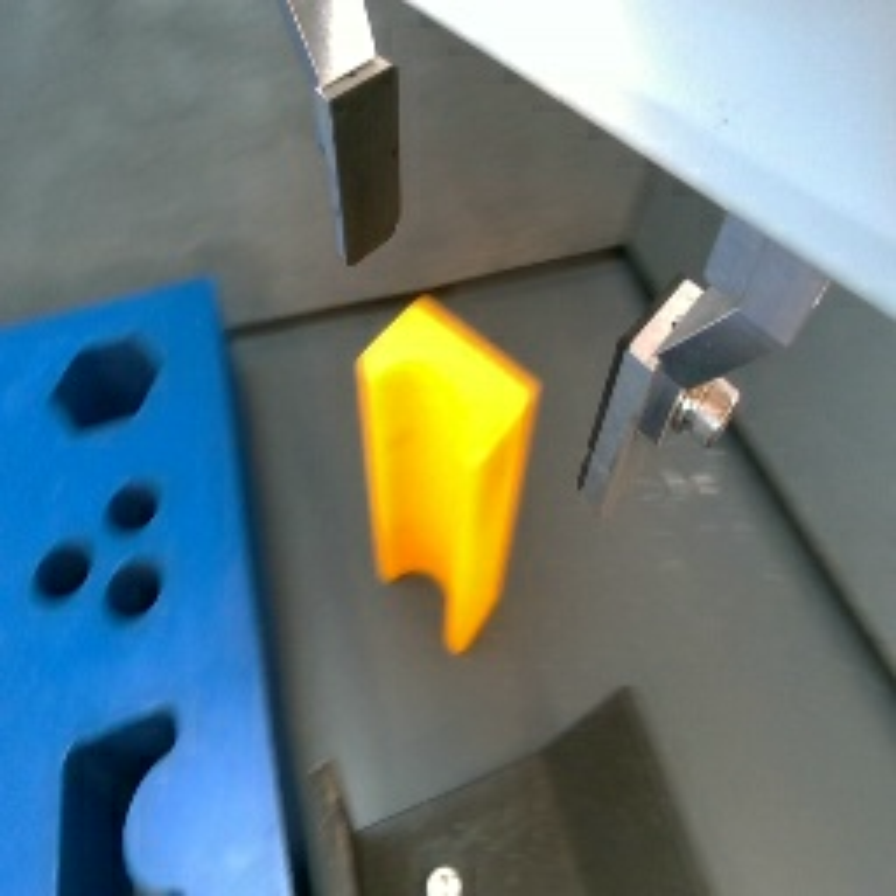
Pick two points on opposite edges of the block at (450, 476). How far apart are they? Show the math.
Real size ≈ 5.5 cm
Edges: (365, 462), (520, 489)
Size in the image = √((520 − 365)² + (489 − 462)²) = 157 px
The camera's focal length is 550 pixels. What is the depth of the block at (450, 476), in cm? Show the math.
Depth = focal length × real size / size in the image = 550 × 5.5 / 157 = 19.3 cm
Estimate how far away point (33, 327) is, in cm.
24.2
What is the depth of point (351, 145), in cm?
12.5
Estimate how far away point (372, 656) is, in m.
0.228
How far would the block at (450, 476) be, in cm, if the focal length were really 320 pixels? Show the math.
Depth = focal length × real size / size in the image = 320 × 5.5 / 157 = 11.2 cm
